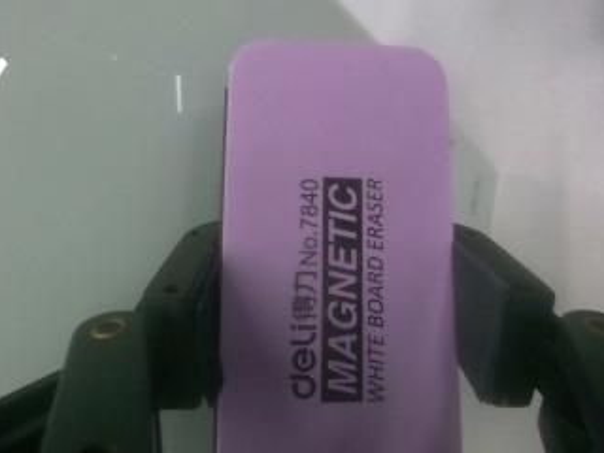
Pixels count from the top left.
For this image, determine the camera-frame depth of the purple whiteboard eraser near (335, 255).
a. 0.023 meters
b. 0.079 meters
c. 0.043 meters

b

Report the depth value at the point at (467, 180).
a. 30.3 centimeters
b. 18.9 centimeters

b

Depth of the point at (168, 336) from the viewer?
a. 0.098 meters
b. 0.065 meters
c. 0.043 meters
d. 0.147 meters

b

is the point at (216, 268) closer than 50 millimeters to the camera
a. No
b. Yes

a

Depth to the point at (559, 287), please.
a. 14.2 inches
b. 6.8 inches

b

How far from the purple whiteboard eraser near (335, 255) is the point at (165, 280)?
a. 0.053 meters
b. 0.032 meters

b

